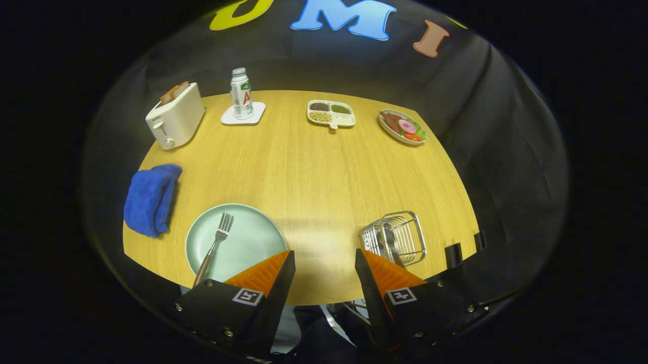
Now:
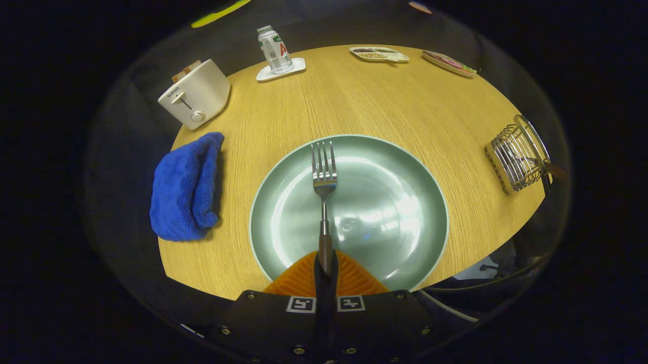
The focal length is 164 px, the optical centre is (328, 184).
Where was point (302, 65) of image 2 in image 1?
[257, 118]
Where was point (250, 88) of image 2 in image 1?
[214, 126]
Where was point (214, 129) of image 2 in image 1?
[178, 158]
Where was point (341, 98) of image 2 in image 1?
[263, 167]
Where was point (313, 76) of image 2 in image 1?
[259, 133]
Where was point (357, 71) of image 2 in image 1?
[295, 136]
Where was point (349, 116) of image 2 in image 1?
[258, 186]
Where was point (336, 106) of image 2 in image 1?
[254, 174]
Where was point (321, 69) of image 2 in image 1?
[269, 126]
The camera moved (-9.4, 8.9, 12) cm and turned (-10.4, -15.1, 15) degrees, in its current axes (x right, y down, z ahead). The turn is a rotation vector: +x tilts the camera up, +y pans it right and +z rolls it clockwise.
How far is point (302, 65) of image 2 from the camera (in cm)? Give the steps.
Match in image 1: (257, 118)
Lens distortion: too large to triangulate
Depth by eye ≈ 30.4 cm
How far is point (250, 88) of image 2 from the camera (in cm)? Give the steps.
Match in image 1: (214, 126)
Lens distortion: too large to triangulate
Depth by eye ≈ 30.2 cm
